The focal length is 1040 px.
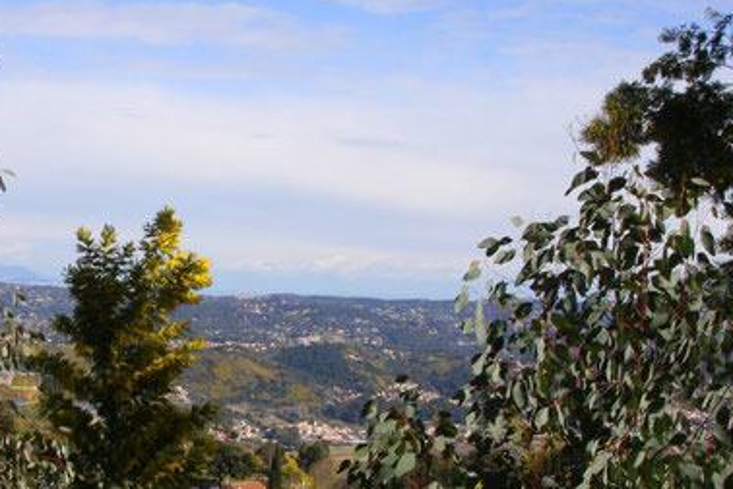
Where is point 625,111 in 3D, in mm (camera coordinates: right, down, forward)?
(1510, -764, 6699)

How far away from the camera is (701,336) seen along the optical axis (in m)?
3.02

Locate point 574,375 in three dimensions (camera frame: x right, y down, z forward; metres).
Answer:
(0.58, 0.38, 3.07)

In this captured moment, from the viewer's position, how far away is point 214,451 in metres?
12.0

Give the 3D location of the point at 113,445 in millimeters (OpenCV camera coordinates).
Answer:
(-2829, 2247, 11320)

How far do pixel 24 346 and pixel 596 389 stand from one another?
9.04 ft

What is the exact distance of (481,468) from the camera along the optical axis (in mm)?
3274

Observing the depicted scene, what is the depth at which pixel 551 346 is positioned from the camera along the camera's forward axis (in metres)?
3.08

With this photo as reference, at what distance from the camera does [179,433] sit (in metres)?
11.5

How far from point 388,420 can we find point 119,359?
28.8 ft

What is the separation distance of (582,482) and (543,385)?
0.31 metres

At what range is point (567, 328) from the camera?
3.05m

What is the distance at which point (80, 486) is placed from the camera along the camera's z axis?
11105mm

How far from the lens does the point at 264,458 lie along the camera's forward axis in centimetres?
5080

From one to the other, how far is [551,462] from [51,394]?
932 centimetres

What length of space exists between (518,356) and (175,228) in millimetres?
9031

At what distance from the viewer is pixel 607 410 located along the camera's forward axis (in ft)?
10.1

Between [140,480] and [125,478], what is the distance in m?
0.18
